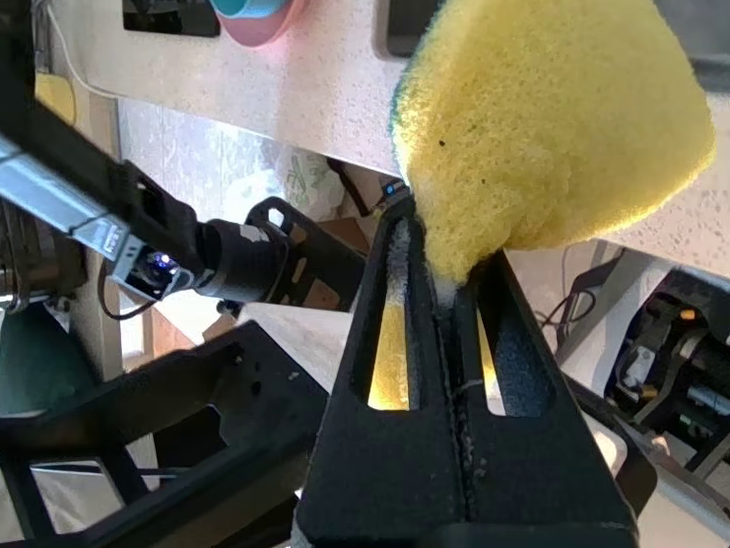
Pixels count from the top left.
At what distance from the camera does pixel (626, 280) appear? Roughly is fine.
It's roughly 1.14 m from the lens.

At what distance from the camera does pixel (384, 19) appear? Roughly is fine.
It's roughly 0.56 m from the lens.

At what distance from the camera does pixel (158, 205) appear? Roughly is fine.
It's roughly 0.59 m from the lens.

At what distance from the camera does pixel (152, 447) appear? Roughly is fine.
It's roughly 0.36 m from the lens.

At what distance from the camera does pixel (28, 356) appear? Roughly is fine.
It's roughly 1.56 m from the lens.

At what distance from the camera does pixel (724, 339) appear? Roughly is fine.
It's roughly 1.02 m from the lens.

